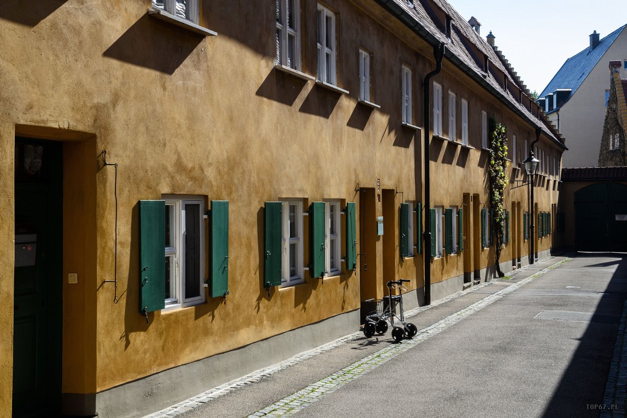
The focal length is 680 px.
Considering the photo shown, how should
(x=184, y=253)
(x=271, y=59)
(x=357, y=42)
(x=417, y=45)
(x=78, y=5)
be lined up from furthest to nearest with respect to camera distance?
(x=417, y=45), (x=357, y=42), (x=271, y=59), (x=184, y=253), (x=78, y=5)

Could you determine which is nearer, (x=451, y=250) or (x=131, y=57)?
(x=131, y=57)

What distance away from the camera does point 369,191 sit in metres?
14.0

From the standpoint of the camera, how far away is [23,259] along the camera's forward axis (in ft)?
21.1

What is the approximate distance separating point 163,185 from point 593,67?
5892cm

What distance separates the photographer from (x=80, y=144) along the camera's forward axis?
665cm

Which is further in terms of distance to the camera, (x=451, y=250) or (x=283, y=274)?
(x=451, y=250)

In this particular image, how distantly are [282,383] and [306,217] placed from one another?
308 centimetres

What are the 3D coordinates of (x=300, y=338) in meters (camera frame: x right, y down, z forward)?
(-0.21, 2.05, 10.74)

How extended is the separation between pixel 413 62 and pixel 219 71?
9.07 metres

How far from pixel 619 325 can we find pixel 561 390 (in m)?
6.16

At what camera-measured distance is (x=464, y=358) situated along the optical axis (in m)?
10.4

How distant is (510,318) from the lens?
48.1 feet

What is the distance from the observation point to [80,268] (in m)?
6.65

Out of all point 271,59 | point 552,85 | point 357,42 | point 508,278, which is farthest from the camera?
point 552,85

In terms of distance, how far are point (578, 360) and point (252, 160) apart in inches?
226

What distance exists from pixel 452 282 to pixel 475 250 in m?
3.77

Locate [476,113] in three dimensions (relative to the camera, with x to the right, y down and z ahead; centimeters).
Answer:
(554, -324, 2306)

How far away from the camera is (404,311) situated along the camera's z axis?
15.9 meters

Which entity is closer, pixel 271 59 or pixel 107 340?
pixel 107 340

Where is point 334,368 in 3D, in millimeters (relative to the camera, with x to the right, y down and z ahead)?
(305, 2300, 9789)

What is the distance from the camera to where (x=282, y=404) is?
7.80 metres

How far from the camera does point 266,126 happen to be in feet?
31.8
